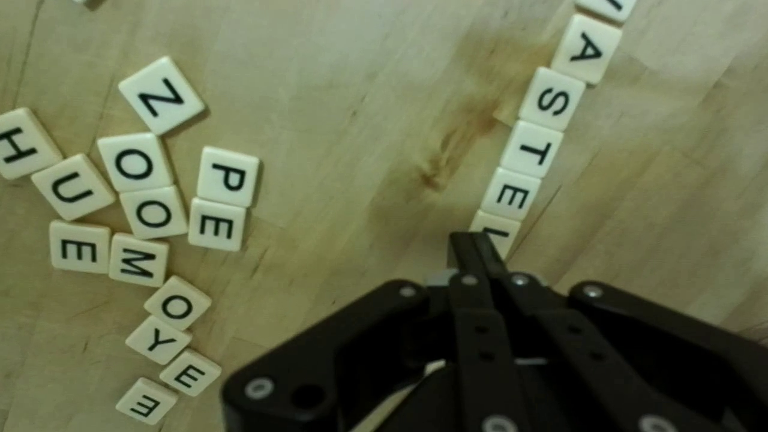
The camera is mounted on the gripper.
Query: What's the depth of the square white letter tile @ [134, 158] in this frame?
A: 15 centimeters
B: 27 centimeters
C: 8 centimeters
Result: A
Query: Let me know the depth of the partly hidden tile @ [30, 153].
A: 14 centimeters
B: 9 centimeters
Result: A
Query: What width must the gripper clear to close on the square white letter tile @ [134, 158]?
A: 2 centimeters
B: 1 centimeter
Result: A
